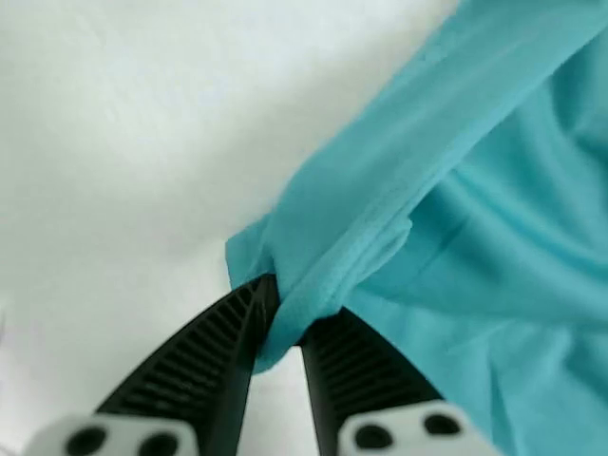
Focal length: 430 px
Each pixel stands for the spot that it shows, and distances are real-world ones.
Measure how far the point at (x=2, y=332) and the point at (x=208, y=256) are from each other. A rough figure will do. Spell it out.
Eleven centimetres.
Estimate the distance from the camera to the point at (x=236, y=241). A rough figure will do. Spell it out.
Eighteen centimetres.
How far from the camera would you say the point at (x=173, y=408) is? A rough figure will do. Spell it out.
Eight centimetres.
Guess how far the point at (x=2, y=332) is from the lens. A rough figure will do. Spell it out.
Twenty centimetres.
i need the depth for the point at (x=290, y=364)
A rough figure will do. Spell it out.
Nineteen centimetres.
